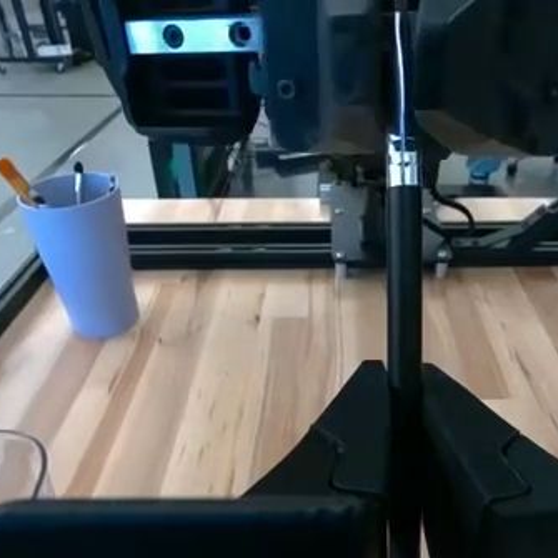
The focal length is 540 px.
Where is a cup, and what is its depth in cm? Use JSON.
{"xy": [75, 227], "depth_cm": 41.5}
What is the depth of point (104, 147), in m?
3.378
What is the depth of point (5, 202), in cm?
278.5
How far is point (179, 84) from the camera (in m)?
0.161
